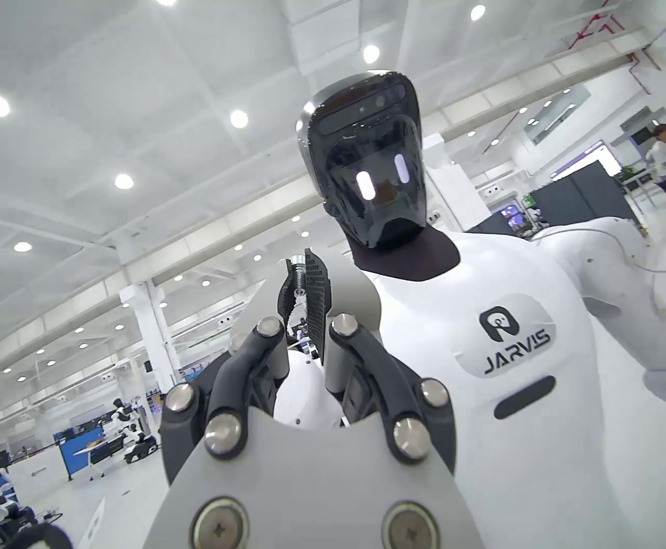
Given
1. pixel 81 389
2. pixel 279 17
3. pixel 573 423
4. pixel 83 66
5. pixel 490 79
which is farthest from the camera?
pixel 81 389

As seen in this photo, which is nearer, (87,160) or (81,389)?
(87,160)

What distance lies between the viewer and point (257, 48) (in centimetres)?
309.7

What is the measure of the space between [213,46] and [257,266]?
16.362ft

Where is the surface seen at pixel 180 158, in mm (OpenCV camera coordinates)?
(-2304, -1730, 4065)

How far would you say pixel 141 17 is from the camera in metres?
2.33

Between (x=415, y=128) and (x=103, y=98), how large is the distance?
162.73 inches

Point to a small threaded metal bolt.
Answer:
(296, 267)

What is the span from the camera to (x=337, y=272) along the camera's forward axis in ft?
0.35

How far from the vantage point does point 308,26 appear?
3.06m

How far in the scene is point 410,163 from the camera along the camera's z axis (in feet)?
1.06

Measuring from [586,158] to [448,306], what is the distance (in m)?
7.85

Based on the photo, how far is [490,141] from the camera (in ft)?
20.41

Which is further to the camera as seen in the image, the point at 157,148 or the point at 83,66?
the point at 157,148

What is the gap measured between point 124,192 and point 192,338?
4.10 m

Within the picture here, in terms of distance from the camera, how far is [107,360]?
6380mm

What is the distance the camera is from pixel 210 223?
214.06 inches

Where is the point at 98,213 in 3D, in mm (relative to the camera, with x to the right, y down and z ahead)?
(-3889, -888, 4267)
